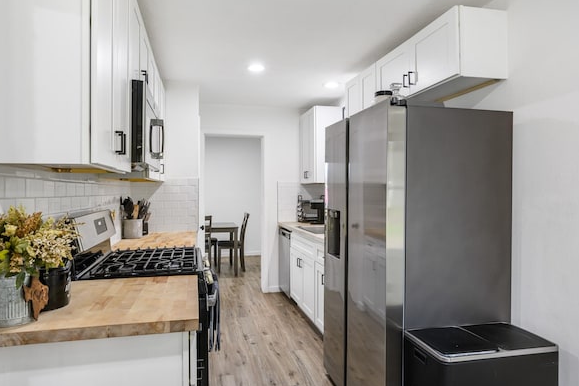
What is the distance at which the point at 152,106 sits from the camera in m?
1.99

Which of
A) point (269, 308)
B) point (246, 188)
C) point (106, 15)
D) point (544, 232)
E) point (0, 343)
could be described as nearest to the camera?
point (0, 343)

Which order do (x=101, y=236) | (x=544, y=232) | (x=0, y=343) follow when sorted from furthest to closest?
(x=101, y=236) > (x=544, y=232) > (x=0, y=343)

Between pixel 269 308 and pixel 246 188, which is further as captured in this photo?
pixel 246 188

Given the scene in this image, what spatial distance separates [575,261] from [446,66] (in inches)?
43.5

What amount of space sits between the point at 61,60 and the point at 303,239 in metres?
2.75

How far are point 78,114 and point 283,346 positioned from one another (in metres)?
2.52

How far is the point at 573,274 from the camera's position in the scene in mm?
1612

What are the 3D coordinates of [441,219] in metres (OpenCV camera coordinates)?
(0.73, 0.13, 1.80)

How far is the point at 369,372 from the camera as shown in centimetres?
192

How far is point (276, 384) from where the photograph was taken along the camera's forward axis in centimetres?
246

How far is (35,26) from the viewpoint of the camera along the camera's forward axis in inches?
44.4

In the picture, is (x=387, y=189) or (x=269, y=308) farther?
(x=269, y=308)

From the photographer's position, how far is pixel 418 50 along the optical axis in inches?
87.3

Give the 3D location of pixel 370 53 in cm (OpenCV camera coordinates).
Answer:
(63, -108, 289)

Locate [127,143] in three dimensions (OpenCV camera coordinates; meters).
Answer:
(-0.73, -0.22, 1.65)

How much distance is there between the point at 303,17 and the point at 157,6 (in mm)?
868

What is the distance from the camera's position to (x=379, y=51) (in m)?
2.84

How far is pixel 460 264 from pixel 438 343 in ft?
1.33

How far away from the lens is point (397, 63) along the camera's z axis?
2.44 metres

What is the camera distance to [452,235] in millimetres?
1807

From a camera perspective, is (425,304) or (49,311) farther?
(425,304)

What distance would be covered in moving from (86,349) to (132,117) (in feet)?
3.27
